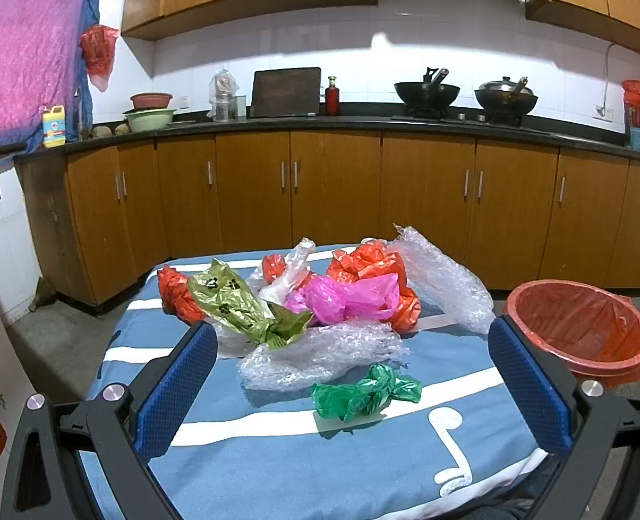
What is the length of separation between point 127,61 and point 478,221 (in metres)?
2.356

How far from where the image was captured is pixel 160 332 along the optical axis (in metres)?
0.426

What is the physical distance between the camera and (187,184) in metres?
1.521

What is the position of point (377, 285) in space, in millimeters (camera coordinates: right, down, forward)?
(63, 29, 361)

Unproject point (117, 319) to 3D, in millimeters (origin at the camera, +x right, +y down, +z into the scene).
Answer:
(-954, 299, 1313)

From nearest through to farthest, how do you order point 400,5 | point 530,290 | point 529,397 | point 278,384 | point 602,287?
point 529,397 → point 278,384 → point 530,290 → point 602,287 → point 400,5

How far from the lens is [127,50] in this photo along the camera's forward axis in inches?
63.34

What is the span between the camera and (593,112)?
50.66 inches

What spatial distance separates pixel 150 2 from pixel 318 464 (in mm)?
2312

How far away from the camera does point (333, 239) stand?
56.44 inches

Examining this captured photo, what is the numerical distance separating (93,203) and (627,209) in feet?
7.922

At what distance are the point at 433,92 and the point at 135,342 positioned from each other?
1389 millimetres

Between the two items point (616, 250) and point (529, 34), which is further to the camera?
point (529, 34)

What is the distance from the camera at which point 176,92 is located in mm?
1933

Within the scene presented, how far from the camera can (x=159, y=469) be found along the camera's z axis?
227 mm

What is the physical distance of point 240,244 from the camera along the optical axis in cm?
156.9

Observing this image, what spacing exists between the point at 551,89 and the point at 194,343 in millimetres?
2071

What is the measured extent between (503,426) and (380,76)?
5.859 feet

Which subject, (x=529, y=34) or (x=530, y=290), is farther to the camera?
(x=529, y=34)

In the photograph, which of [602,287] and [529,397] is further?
[602,287]

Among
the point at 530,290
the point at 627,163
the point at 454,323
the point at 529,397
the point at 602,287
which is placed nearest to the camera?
the point at 529,397

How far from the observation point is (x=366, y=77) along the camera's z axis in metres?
1.609

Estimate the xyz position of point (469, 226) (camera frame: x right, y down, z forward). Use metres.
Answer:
(0.620, -0.132, 1.256)
